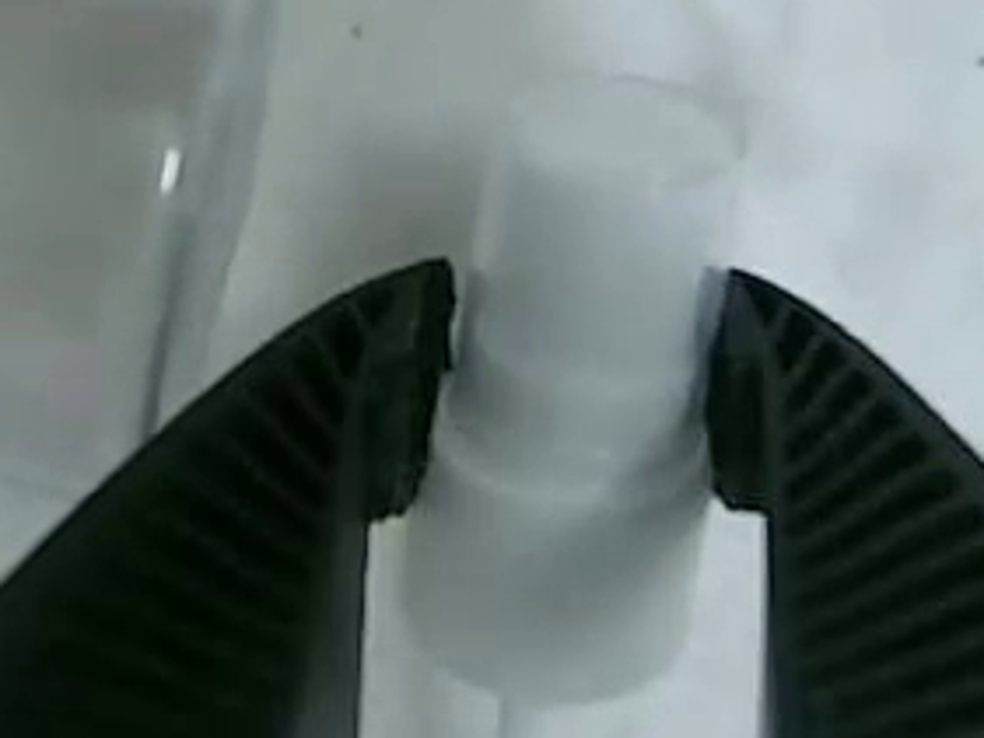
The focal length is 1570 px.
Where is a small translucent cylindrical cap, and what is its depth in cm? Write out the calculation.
Position in the image: (565, 494)
Edges: (457, 370), (695, 408)
Size in pixels = √((695 − 457)² + (408 − 370)²) = 241 px
Real size ≈ 2.0 cm
Depth = focal length × real size ÷ size in pixels = 1570 × 2.0 ÷ 241 = 13.0 cm
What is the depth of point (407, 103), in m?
0.144
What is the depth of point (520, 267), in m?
0.127
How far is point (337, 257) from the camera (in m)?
0.145
